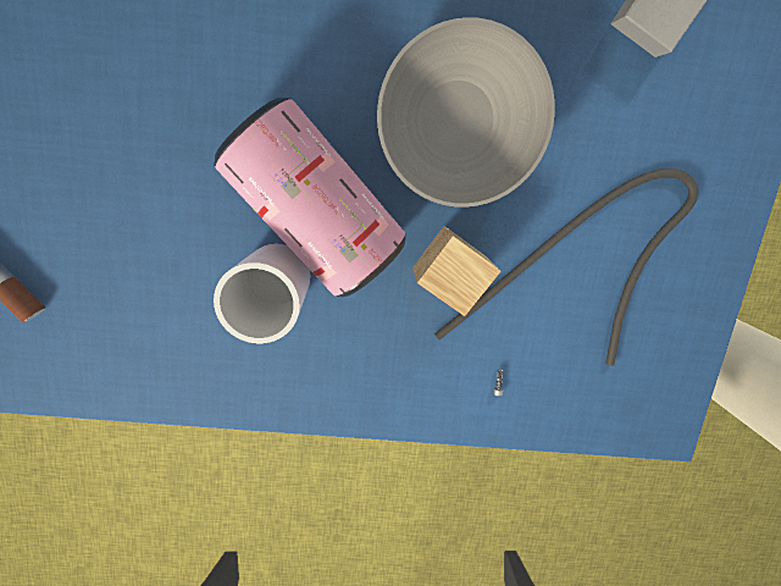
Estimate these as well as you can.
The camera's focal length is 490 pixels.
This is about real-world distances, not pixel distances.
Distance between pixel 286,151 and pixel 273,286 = 11.8 centimeters
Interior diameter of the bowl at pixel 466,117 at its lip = 10.8 centimeters
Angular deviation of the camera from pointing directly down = 17°
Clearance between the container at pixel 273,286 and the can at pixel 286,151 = 0.6 centimeters
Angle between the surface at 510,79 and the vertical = 48°
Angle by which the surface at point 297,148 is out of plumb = 56°
